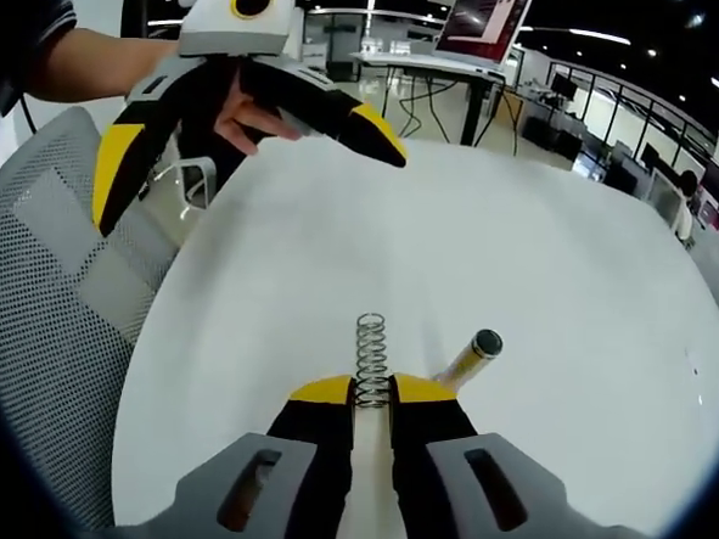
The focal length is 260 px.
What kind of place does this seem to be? It looks like an open office with desks and glass partitions.
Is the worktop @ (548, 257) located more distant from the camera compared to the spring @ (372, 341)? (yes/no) Yes
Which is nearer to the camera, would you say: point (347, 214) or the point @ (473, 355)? The point @ (473, 355)
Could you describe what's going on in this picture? A gripper with yellow-tipped jaws is holding a metal coil spring above a white table, with a small cylinder beside it. A second, similar gripper is open at the upper left, near a person's hand. Behind them is an office with desks, screens and glass partitions.
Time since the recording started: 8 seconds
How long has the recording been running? 8 seconds
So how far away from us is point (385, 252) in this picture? 192 mm
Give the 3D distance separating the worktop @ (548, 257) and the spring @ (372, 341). 191 mm
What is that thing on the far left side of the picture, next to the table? A grey mesh chair
